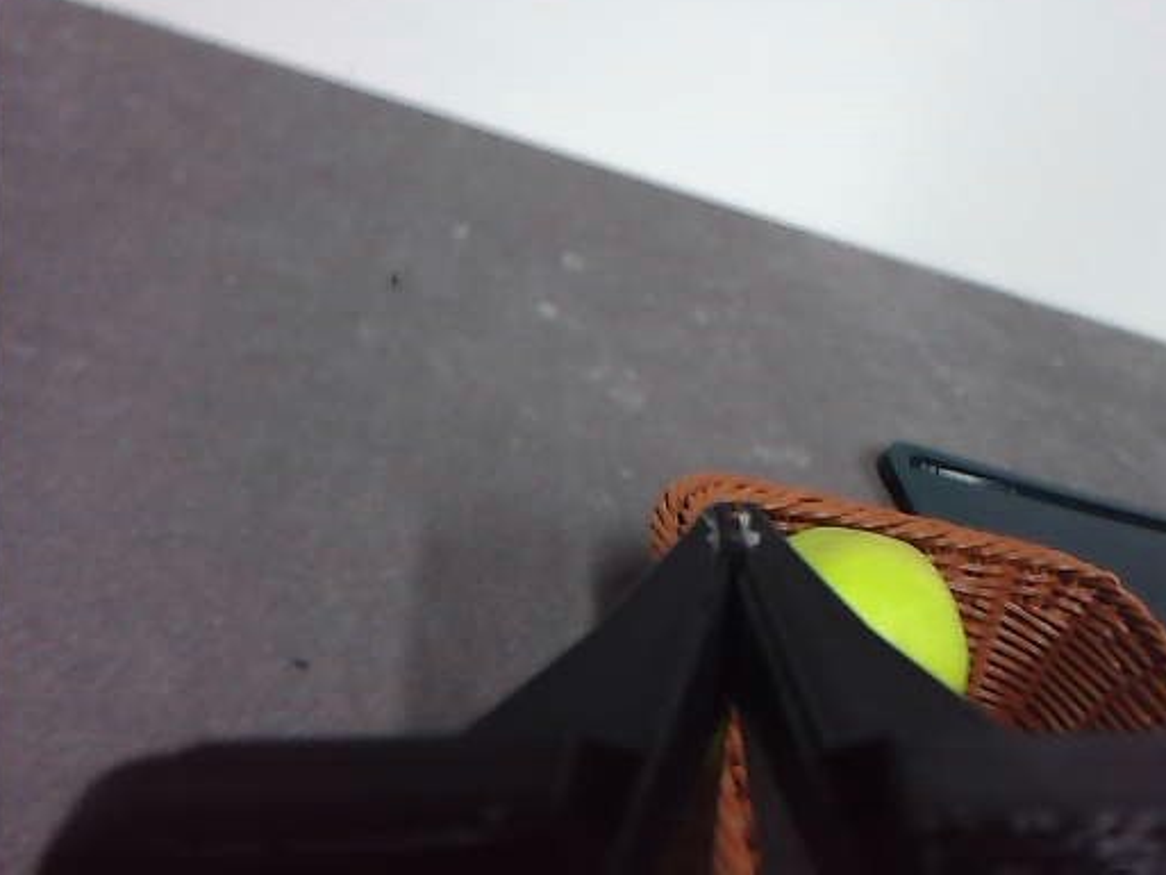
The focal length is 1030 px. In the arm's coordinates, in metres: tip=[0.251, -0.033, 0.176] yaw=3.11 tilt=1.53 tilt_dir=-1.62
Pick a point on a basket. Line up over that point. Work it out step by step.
Basket: at (1055, 637)
Spot straight below the gripper: below the image
Offset right in the image ≈ 0.180 m
Offset up in the image ≈ 0.197 m
Image right, in the arm's axes = (cos(yaw), sin(yaw)) = (cos(3.11), sin(3.11)) = (-1.000, 0.032)
Image up, in the arm's axes = (-sin(yaw), cos(yaw)) = (-0.032, -1.000)
Move = offset right · image right + offset up · image up = 0.180 · (-1.000, 0.032) + 0.197 · (-0.032, -1.000) = (-0.186, -0.191) m
Target = tip + move = (0.251, -0.033) + (-0.186, -0.191) = (0.065, -0.224) m
Distance to move = √((-0.186)² + (-0.191)²) = 0.267 m
Lined up to begin with (within 0.02 m)? 0.267 ≥ 0.02, so no
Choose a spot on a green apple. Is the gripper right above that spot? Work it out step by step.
Green apple: at (894, 605)
Spot straight below the gripper: below the image
Offset right in the image ≈ 0.083 m
Offset up in the image ≈ 0.123 m
Image right, in the arm's axes = (cos(yaw), sin(yaw)) = (cos(3.11), sin(3.11)) = (-1.000, 0.032)
Image up, in the arm's axes = (-sin(yaw), cos(yaw)) = (-0.032, -1.000)
Move = offset right · image right + offset up · image up = 0.083 · (-1.000, 0.032) + 0.123 · (-0.032, -1.000) = (-0.087, -0.120) m
Target = tip + move = (0.251, -0.033) + (-0.087, -0.120) = (0.164, -0.153) m
Distance to move = √((-0.087)² + (-0.120)²) = 0.148 m
Lined up (within 0.02 m)? 0.148 ≥ 0.02, so no
